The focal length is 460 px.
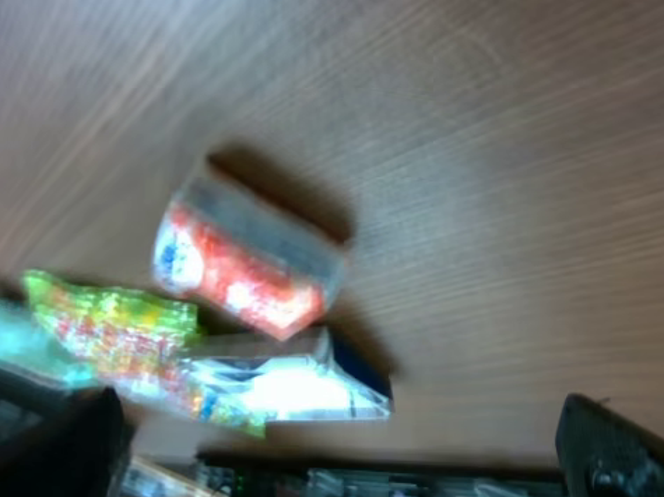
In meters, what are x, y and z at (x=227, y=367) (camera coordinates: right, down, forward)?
(-0.060, 0.069, 0.262)

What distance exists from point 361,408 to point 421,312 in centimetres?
9.3

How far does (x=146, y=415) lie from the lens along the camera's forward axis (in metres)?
0.566

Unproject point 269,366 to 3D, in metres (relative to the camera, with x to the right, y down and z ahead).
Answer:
(-0.034, 0.064, 0.246)

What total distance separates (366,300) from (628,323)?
0.113 m

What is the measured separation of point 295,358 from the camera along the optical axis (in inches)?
9.35

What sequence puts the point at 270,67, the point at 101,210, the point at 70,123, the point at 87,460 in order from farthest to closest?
the point at 101,210
the point at 70,123
the point at 270,67
the point at 87,460

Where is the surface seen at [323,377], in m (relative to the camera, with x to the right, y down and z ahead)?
(-0.004, 0.068, 0.239)

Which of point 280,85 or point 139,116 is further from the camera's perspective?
point 139,116

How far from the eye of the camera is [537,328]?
20.3 centimetres

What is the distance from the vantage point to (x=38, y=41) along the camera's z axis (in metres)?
0.160

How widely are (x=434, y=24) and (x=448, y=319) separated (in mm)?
140

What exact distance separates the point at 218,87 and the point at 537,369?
200mm

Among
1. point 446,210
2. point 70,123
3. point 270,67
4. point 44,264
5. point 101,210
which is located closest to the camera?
point 270,67

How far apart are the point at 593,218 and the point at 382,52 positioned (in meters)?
0.089

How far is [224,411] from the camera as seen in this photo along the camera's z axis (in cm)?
36.1

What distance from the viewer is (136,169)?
0.200m

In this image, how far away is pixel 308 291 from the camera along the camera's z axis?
0.180m

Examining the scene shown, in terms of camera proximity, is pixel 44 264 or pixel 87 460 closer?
pixel 87 460

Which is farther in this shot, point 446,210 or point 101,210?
point 101,210

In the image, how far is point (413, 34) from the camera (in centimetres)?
12.1

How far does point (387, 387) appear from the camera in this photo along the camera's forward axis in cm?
28.6

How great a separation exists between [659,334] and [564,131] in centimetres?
11.1
